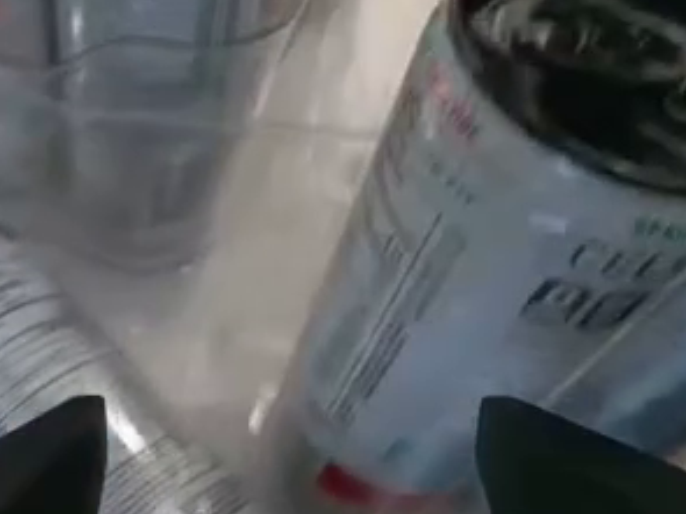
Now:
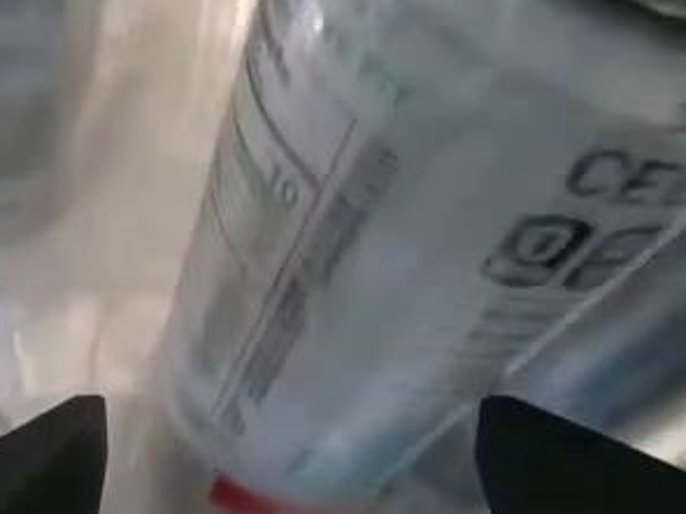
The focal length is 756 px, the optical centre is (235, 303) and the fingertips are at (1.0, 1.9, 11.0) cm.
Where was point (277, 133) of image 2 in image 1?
[392, 217]
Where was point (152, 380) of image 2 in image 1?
[284, 383]
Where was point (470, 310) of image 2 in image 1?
[516, 343]
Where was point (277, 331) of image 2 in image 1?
[380, 353]
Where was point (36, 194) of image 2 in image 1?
[187, 237]
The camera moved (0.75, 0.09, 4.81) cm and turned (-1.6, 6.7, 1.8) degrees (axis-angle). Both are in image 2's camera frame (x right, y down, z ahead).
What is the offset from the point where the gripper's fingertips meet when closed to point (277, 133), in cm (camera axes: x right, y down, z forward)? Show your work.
In image 1: (392, 217)
Lens distortion: small
With the camera's turn undone = (392, 217) rotated by (1.6, -6.7, -1.8) degrees = (299, 194)
Shift in y = 194 - 133 = 61 px
Pixels from centre = 194 - 303 = -109 px
Depth = (focal length · move down - pixels from centre · move ahead) / shift = (756 · 0.09 - (-109) · 4.81) / 61 = (68.04 - (-524.29)) / 61 = 592.33 / 61 = 9.7 cm
Right of the camera = (x - centre x) · depth / focal length = (277 - 235) · 9.7 / 756 = 0.5 cm
Down from the camera = (y - centre y) · depth / focal length = (133 - 303) · 9.7 / 756 = -2.2 cm
Offset = (right, down, depth) - fingertips = (0.5, -2.2, 9.7) - (1.0, 1.9, 11.0) = (-0.5, -4.1, -1.3) cm
Between the fingers? no
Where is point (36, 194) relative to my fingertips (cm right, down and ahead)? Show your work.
In image 1: (187, 237)
Lens distortion: small
With the camera's turn undone = (187, 237) rotated by (1.6, -6.7, -1.8) degrees = (94, 218)
Shift in x = 94 - 36 = 58 px
Pixels from centre = 94 - 235 = -141 px
Depth = (focal length · move right - pixels from centre · move ahead) / shift = (756 · 0.75 - (-141) · 4.81) / 58 = (567 - (-678.21)) / 58 = 1245.21 / 58 = 21.5 cm
Right of the camera = (x - centre x) · depth / focal length = (36 - 235) · 21.5 / 756 = -5.7 cm
Down from the camera = (y - centre y) · depth / focal length = (194 - 303) · 21.5 / 756 = -3.1 cm
Offset = (right, down, depth) - fingertips = (-5.7, -3.1, 21.5) - (1.0, 1.9, 11.0) = (-6.7, -5.0, 10.5) cm
Between the fingers? no
